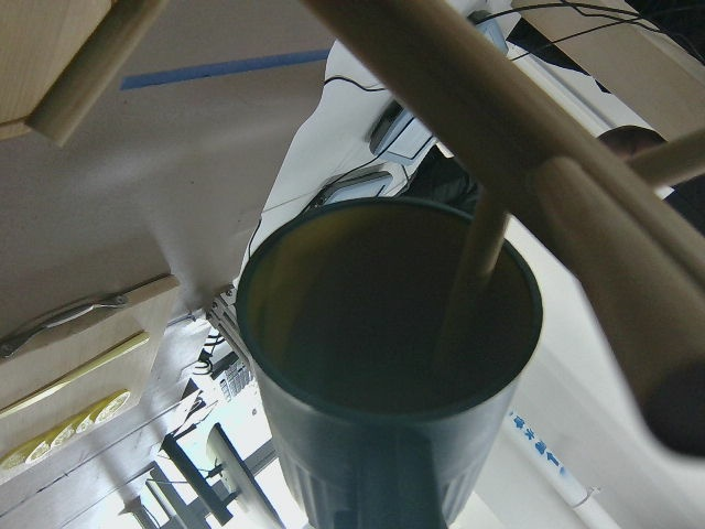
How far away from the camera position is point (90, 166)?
14.08 inches

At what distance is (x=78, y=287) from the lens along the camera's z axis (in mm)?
461

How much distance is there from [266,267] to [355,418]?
0.060m

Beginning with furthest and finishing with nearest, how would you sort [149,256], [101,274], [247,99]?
[149,256]
[101,274]
[247,99]

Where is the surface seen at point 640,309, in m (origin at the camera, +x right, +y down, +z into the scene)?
(0.043, 0.006, 0.076)

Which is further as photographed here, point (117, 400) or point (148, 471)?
point (148, 471)

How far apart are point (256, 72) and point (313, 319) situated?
11.35 inches

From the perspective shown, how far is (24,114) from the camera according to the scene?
27.9cm

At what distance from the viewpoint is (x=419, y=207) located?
0.159 metres

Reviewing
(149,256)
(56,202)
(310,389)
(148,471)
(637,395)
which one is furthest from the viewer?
(148,471)

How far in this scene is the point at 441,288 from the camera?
0.172 meters

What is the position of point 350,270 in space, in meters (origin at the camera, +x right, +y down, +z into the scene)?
(-0.001, 0.001, 0.172)

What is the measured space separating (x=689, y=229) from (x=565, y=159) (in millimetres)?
28

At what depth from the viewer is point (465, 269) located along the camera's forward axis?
146mm

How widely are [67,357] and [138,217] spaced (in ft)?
0.593

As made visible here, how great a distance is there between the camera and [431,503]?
10.8cm

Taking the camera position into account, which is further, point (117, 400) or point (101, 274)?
point (117, 400)

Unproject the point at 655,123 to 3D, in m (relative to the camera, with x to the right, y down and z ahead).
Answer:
(0.495, -0.235, 0.835)

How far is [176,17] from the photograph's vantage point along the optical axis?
30.9cm

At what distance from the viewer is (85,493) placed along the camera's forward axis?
3.453ft

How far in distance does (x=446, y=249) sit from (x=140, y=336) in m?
0.511

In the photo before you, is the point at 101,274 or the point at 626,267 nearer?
the point at 626,267

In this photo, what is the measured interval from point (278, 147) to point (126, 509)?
1.452 metres
